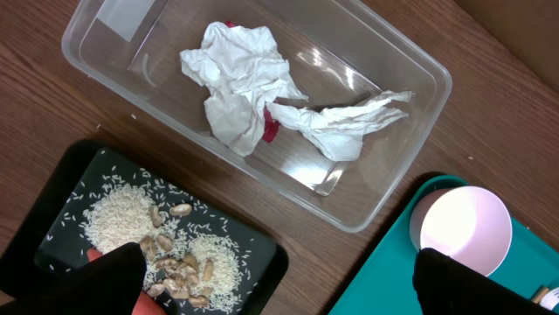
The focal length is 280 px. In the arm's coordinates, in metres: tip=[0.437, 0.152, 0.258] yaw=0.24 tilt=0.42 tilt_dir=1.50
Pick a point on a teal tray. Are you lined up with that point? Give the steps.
Teal tray: at (379, 293)
Where the gripper would land: (252, 177)
Error right in the image ≈ 0.175 m
Error up in the image ≈ -0.164 m
Image right, in the arm's axes = (cos(yaw), sin(yaw)) = (cos(0.24), sin(0.24)) = (0.971, 0.238)
Image up, in the arm's axes = (-sin(yaw), cos(yaw)) = (-0.238, 0.971)
Move = error right · image right + error up · image up = 0.175 · (0.971, 0.238) + (-0.164) · (-0.238, 0.971) = (0.209, -0.118) m
Target = tip + move = (0.437, 0.152) + (0.209, -0.118) = (0.646, 0.034) m
Distance to move = √(0.209² + (-0.118)²) = 0.240 m
Lined up (within 0.02 m)? 0.240 ≥ 0.02, so no
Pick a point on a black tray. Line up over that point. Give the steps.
Black tray: at (58, 248)
Where the gripper would land: (252, 177)
Error right in the image ≈ -0.226 m
Error up in the image ≈ -0.089 m
Image right, in the arm's axes = (cos(yaw), sin(yaw)) = (cos(0.24), sin(0.24)) = (0.971, 0.238)
Image up, in the arm's axes = (-sin(yaw), cos(yaw)) = (-0.238, 0.971)
Move = error right · image right + error up · image up = -0.226 · (0.971, 0.238) + (-0.089) · (-0.238, 0.971) = (-0.198, -0.140) m
Target = tip + move = (0.437, 0.152) + (-0.198, -0.140) = (0.239, 0.012) m
Distance to move = √((-0.198)² + (-0.140)²) = 0.242 m
Already lined up (within 0.02 m)? 0.242 ≥ 0.02, so no
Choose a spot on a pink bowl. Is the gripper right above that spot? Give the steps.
Pink bowl: at (460, 224)
Where the gripper would land: (252, 177)
Error right in the image ≈ 0.282 m
Error up in the image ≈ -0.068 m
Image right, in the arm's axes = (cos(yaw), sin(yaw)) = (cos(0.24), sin(0.24)) = (0.971, 0.238)
Image up, in the arm's axes = (-sin(yaw), cos(yaw)) = (-0.238, 0.971)
Move = error right · image right + error up · image up = 0.282 · (0.971, 0.238) + (-0.068) · (-0.238, 0.971) = (0.290, 0.001) m
Target = tip + move = (0.437, 0.152) + (0.290, 0.001) = (0.727, 0.153) m
Distance to move = √(0.290² + 0.001²) = 0.290 m
Lined up (within 0.02 m)? 0.290 ≥ 0.02, so no
